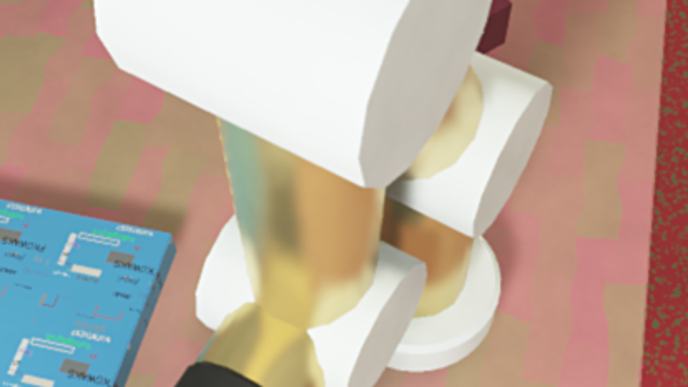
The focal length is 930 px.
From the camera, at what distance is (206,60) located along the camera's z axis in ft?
0.890

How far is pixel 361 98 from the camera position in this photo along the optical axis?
24.9 centimetres

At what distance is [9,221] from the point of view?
26.18 inches

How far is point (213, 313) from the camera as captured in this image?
488 mm

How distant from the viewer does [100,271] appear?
64.0cm

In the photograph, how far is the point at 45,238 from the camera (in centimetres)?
65.6
